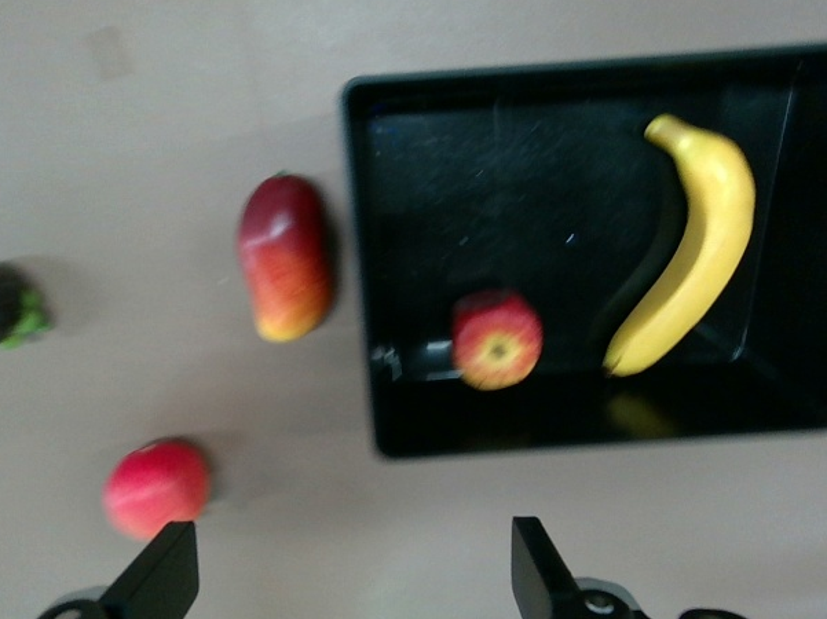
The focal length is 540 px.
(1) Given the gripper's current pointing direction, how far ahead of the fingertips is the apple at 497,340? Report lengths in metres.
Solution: 0.210 metres
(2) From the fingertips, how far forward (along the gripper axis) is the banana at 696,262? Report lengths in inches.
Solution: 8.7 inches
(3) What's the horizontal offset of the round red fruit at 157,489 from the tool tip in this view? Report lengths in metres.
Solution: 0.177 metres left
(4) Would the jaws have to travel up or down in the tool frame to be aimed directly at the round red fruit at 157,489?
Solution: down
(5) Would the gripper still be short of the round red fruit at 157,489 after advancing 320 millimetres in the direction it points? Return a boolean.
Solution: false
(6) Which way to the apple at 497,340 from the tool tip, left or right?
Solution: right
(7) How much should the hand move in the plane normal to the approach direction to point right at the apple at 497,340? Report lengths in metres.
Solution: 0.084 metres right, 0.036 metres up
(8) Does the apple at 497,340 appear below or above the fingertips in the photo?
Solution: above
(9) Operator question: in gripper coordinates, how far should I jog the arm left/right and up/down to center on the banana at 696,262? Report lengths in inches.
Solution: 9.0 inches right, 3.6 inches up
